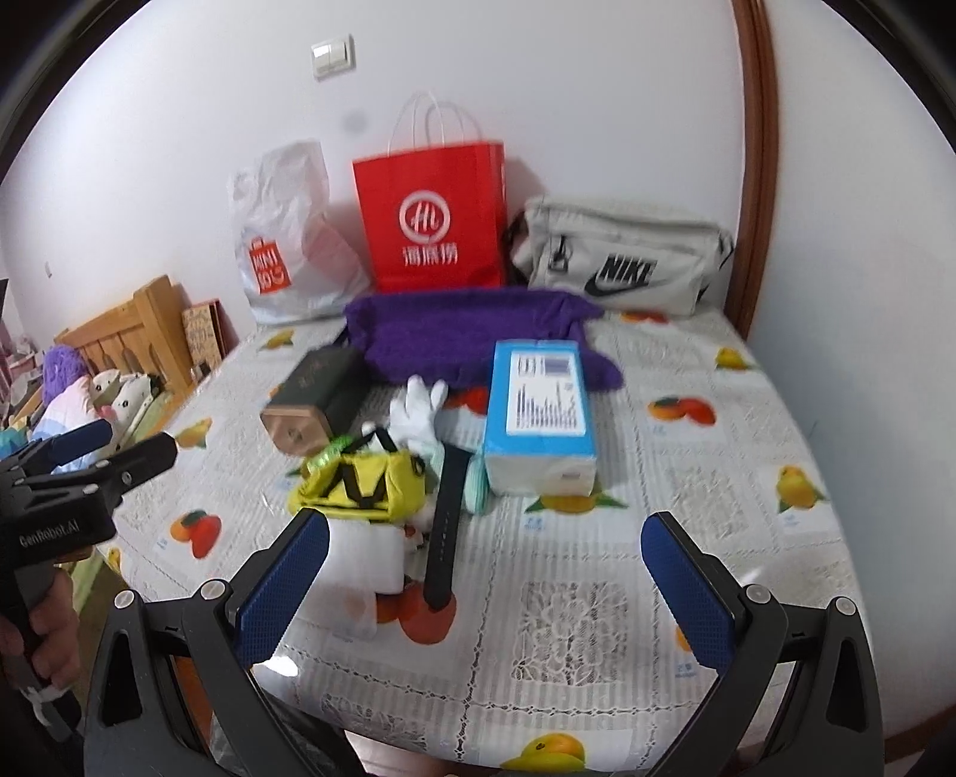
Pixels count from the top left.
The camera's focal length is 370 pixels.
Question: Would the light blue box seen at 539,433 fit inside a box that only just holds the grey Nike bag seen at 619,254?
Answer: yes

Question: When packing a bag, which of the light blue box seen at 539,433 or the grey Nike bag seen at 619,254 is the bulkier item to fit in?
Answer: the grey Nike bag

